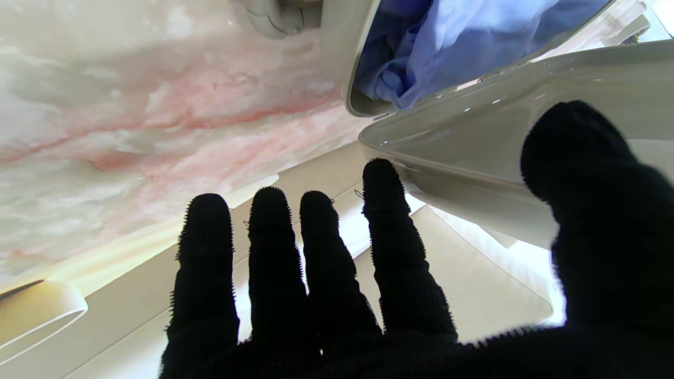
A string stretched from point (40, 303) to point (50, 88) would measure two hundred ninety-one millimetres.
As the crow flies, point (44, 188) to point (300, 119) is two hundred thirteen millimetres.
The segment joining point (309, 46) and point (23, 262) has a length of three hundred forty-one millimetres.
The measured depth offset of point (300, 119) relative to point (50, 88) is one hundred sixty millimetres.
